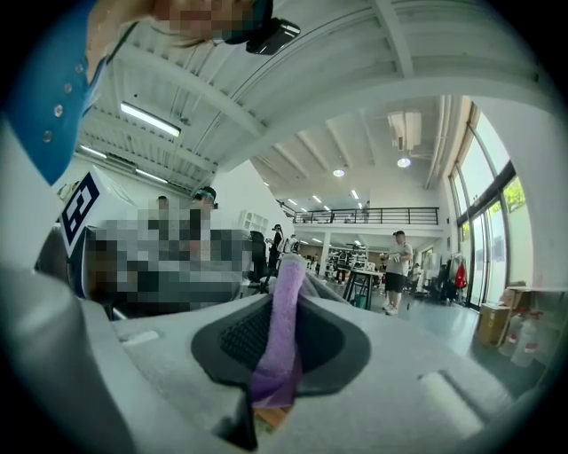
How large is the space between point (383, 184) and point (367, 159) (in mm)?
1546

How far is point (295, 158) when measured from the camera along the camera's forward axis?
23.815 ft

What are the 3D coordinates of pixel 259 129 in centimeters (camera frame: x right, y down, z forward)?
(-39.3, -150.0, 172.7)

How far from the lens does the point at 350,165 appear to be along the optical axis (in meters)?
6.584

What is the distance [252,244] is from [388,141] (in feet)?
21.401

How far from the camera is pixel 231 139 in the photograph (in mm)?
2152

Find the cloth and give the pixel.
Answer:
(285, 329)

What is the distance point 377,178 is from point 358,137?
236.7 cm

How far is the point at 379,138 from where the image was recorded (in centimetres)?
430.7

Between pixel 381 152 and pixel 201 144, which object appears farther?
pixel 381 152

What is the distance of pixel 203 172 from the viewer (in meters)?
3.560

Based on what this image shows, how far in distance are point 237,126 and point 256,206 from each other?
2822 millimetres

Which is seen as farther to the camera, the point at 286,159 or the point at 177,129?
the point at 286,159

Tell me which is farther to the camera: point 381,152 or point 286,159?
point 286,159

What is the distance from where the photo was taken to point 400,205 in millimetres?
5015

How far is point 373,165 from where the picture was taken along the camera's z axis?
6.052m

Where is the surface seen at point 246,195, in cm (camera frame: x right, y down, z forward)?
(-127.2, -106.6, 416.2)

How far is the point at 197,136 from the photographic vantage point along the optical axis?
80.98 inches

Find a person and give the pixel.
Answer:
(398, 266)
